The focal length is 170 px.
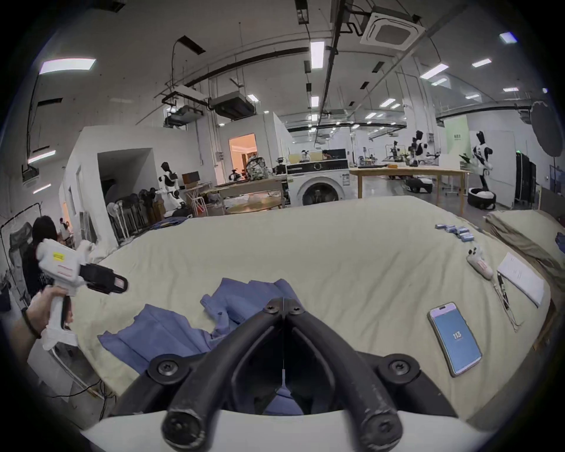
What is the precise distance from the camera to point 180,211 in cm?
343.8

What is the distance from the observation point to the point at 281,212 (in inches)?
40.34

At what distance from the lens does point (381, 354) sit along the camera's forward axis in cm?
18.1

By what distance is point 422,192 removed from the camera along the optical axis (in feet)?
10.131

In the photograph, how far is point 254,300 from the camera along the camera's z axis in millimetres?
349

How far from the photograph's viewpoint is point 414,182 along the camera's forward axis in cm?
308.5

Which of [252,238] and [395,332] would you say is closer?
[395,332]

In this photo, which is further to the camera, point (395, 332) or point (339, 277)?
point (339, 277)

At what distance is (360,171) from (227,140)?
20.338ft

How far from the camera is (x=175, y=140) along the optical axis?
462.3 centimetres

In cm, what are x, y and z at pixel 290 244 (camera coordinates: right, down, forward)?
(2.9, 6.4, 59.7)

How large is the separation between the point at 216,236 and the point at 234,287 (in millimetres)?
450

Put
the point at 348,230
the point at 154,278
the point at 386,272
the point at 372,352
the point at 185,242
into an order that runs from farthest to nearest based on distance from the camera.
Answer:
the point at 185,242
the point at 348,230
the point at 154,278
the point at 386,272
the point at 372,352

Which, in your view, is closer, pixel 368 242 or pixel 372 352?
pixel 372 352

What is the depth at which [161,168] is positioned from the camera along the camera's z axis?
4.122 m

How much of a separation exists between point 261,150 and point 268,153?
0.308 m

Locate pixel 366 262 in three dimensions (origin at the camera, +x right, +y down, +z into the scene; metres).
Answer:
(0.230, 0.100, 0.413)

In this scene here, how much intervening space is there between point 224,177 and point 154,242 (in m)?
6.172

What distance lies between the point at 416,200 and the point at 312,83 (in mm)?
8735

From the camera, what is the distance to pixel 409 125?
4357 mm

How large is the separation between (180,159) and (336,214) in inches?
239.05

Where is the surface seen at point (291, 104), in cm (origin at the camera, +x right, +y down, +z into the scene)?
(45.8, -642.7, 734.5)

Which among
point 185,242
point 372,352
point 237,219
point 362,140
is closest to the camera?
point 372,352
